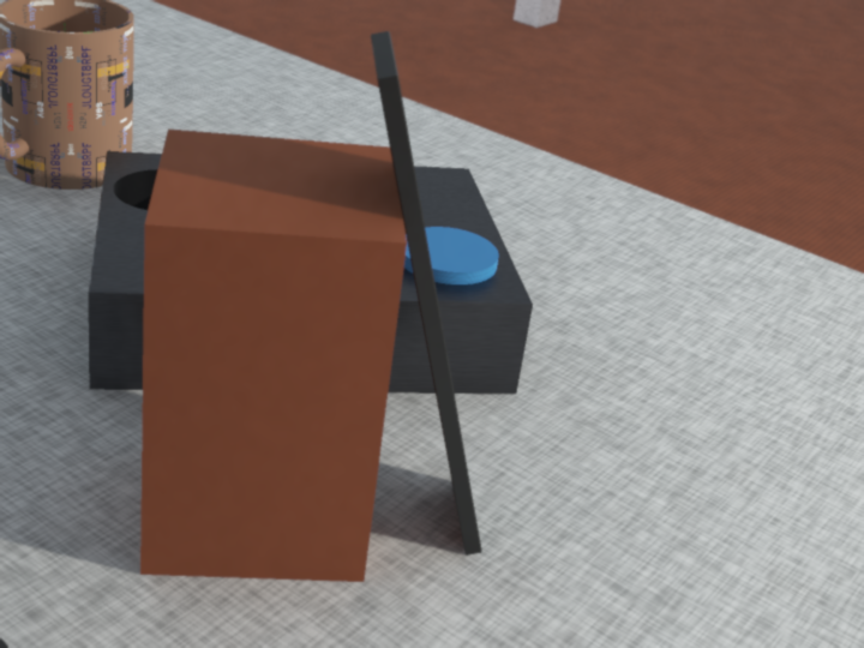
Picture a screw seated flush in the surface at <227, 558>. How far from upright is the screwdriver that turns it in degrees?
90

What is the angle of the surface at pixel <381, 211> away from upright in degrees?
90

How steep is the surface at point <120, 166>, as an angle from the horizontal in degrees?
0

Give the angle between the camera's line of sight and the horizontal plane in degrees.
29

